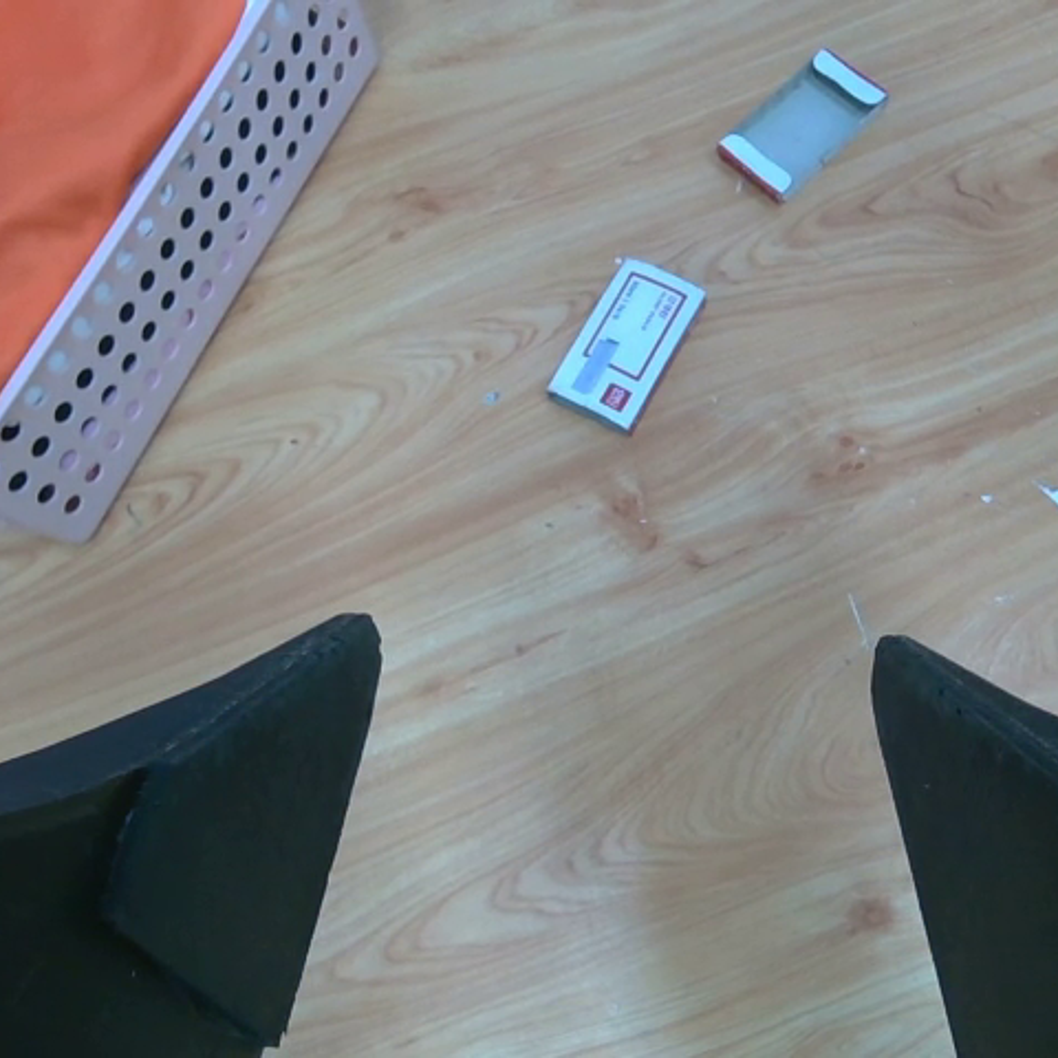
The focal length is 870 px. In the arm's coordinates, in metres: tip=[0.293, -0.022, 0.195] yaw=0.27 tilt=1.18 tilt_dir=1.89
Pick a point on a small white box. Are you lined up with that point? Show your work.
Small white box: pixel (613, 369)
Spot straight below the gripper: (676, 732)
Gap right in the image ≈ -0.025 m
Gap up in the image ≈ 0.142 m
Image right, in the arm's axes = (cos(yaw), sin(yaw)) = (cos(0.27), sin(0.27)) = (0.964, 0.267)
Image up, in the arm's axes = (-sin(yaw), cos(yaw)) = (-0.267, 0.964)
Move = gap right × image right + gap up × image up = -0.025 × (0.964, 0.267) + 0.142 × (-0.267, 0.964) = (-0.062, 0.130) m
Goal = tip + move = (0.293, -0.022) + (-0.062, 0.130) = (0.231, 0.108) m
Length of the move = √((-0.062)² + 0.130²) = 0.144 m
Lined up (within 0.02 m)? 0.144 ≥ 0.02, so no
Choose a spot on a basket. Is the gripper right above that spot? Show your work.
Basket: pixel (60, 441)
Spot straight below the gripper: (676, 732)
Gap right in the image ≈ -0.230 m
Gap up in the image ≈ 0.098 m
Image right, in the arm's axes = (cos(yaw), sin(yaw)) = (cos(0.27), sin(0.27)) = (0.964, 0.267)
Image up, in the arm's axes = (-sin(yaw), cos(yaw)) = (-0.267, 0.964)
Move = gap right × image right + gap up × image up = -0.230 × (0.964, 0.267) + 0.098 × (-0.267, 0.964) = (-0.248, 0.033) m
Goal = tip + move = (0.293, -0.022) + (-0.248, 0.033) = (0.045, 0.011) m
Length of the move = √((-0.248)² + 0.033²) = 0.250 m
Lined up (within 0.02 m)? 0.250 ≥ 0.02, so no
